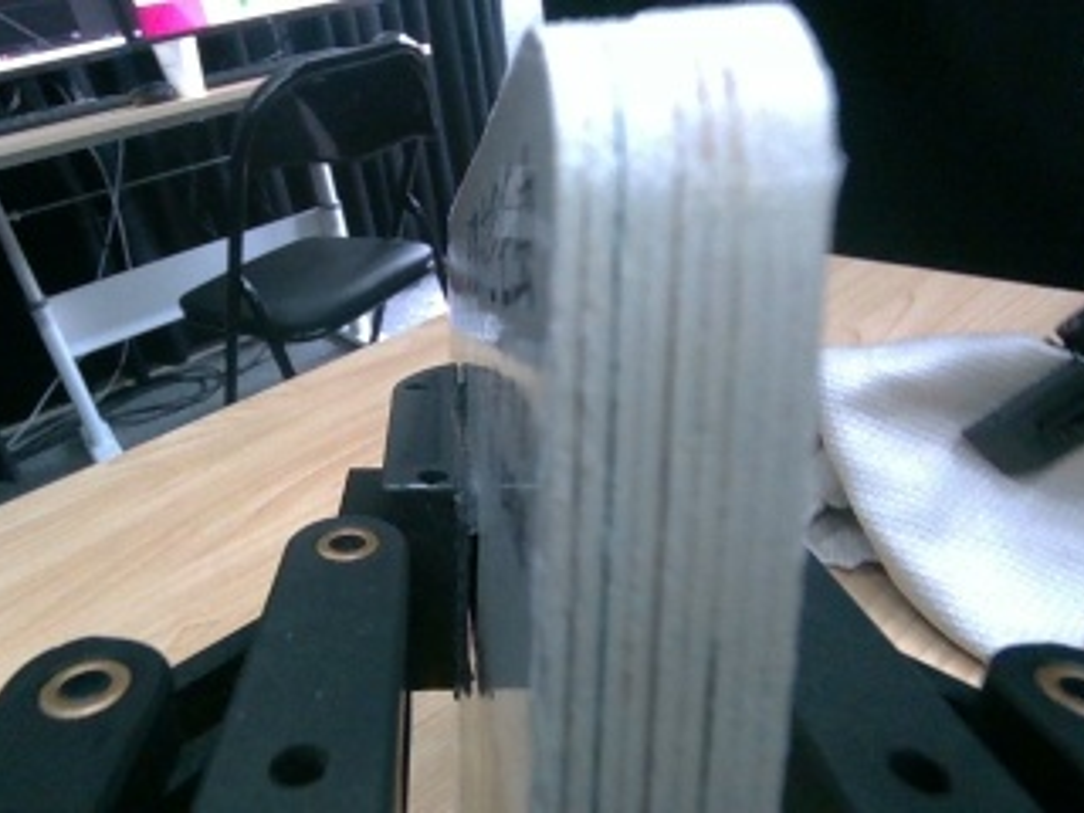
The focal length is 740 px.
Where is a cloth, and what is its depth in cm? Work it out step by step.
Position in the image: (1017, 553)
Endpoints: (980, 337), (980, 655)
Size in the image = 655 − 337 = 318 px
Real size ≈ 10.5 cm
Depth = focal length × real size ÷ size in the image = 740 × 10.5 ÷ 318 = 24.4 cm
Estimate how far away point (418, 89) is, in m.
1.220
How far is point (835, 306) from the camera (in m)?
0.458
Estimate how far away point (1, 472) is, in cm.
149.5
